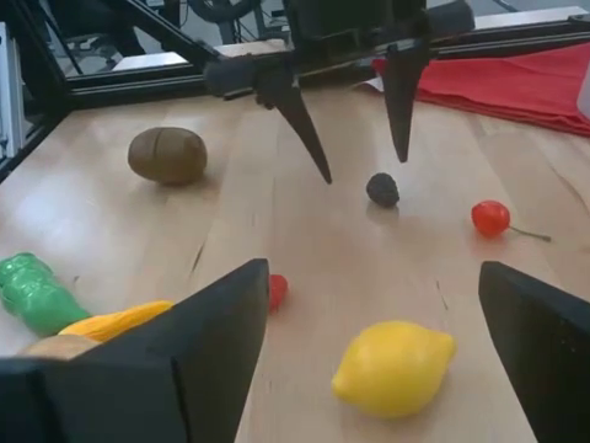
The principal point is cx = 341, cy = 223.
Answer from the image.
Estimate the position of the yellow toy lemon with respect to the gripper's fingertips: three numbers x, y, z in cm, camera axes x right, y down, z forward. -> [1.3, 4.7, 6.8]
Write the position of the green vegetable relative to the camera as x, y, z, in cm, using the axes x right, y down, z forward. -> [-19.2, 4.6, 24.6]
